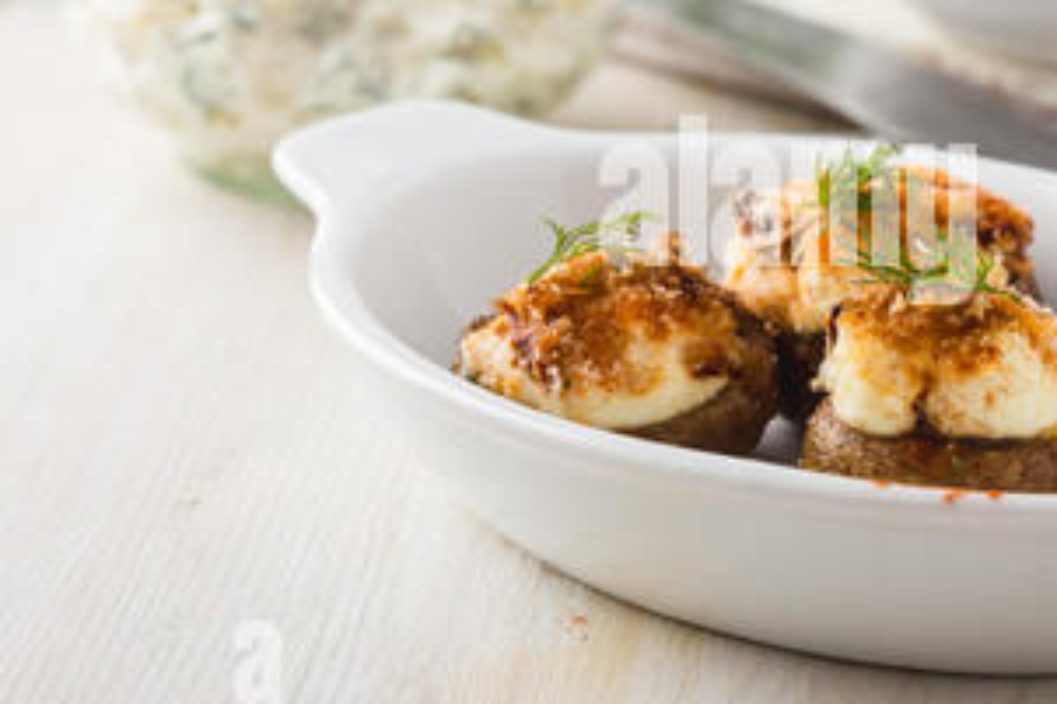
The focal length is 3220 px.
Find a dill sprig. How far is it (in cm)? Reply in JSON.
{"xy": [936, 267], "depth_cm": 43.2}
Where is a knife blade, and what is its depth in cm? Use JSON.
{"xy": [876, 82], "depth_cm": 61.1}
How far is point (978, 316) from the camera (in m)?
0.427
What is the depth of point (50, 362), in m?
0.528
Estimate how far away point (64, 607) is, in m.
0.449
